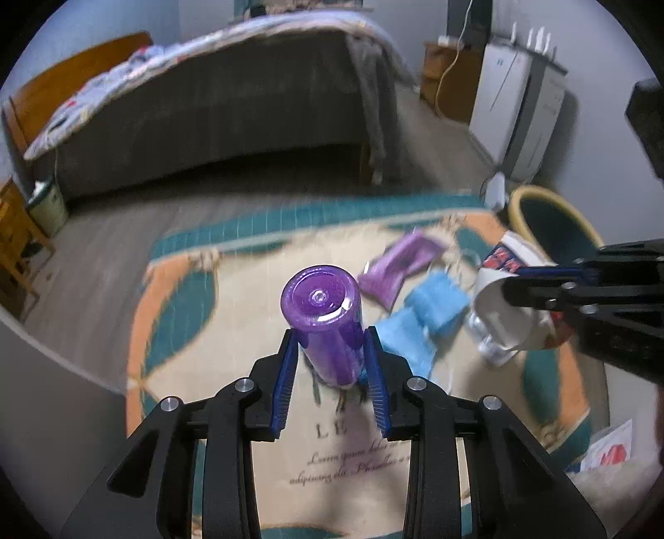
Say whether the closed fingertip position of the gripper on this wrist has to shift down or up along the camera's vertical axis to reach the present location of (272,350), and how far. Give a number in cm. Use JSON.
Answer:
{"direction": "down", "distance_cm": 3.8}

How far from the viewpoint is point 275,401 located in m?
0.07

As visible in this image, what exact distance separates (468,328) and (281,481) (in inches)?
9.08

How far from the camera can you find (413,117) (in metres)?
1.23

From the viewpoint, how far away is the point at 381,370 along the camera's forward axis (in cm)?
8.7

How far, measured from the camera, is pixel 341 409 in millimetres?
199

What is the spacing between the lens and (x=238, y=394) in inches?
2.79

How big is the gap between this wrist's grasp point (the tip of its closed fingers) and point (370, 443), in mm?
121

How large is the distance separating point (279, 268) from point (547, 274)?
0.26m

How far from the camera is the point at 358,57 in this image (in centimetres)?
44.9

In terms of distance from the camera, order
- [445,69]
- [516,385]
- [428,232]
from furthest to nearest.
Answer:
[445,69] > [428,232] > [516,385]

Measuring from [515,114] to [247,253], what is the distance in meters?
1.04

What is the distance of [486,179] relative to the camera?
795 millimetres

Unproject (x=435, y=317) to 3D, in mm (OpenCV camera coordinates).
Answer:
(92, 39, 212)

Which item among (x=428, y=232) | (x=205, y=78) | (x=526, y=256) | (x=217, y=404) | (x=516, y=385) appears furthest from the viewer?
(x=205, y=78)

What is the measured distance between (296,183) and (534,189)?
667 millimetres

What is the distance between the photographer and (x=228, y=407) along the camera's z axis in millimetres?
64

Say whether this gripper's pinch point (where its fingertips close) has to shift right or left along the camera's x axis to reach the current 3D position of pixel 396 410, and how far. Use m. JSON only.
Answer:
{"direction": "right", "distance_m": 0.020}

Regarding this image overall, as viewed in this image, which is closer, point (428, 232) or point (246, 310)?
point (246, 310)

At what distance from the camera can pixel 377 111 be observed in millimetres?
535

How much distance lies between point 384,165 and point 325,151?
292 millimetres

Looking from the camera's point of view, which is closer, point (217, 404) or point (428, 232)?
point (217, 404)

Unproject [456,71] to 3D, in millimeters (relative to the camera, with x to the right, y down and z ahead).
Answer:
(706, -1151, 978)

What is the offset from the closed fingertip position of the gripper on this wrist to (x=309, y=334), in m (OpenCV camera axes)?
(-0.009, -0.012, -0.035)

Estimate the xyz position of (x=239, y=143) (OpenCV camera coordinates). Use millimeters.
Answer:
(-281, -393, 663)

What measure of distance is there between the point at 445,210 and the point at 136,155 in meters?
1.01
